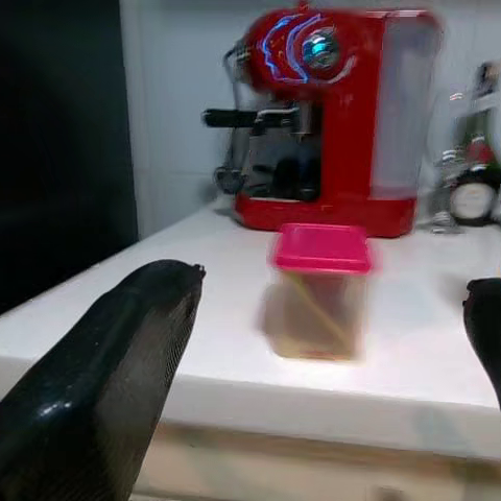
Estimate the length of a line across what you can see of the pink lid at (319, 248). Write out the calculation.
Actual span ≈ 5.1 cm
Endpoints: (276, 247), (368, 251)
Apparent span = √((368 - 276)² + (251 - 247)²) = 92 px
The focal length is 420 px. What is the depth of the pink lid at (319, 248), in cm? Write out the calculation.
Distance from the camera = focal length × actual span / apparent span = 420 × 5.1 / 92 = 23.3 cm
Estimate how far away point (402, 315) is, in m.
0.300
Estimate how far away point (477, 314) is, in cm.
9.8
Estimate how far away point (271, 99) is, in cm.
55.4
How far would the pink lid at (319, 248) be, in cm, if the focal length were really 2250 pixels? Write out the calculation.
Distance from the camera = focal length × actual span / apparent span = 2250 × 5.1 / 92 = 124.7 cm
